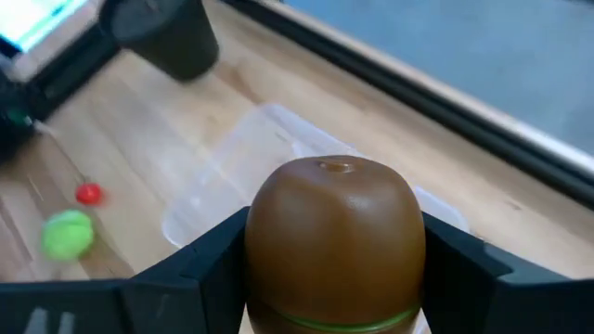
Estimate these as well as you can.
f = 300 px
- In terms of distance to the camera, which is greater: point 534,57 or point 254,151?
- Point 534,57
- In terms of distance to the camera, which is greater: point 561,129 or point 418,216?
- Point 561,129
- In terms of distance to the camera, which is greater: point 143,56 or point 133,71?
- Point 133,71
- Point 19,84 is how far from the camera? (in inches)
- 17.5 inches
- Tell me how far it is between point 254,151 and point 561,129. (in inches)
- 11.9 inches
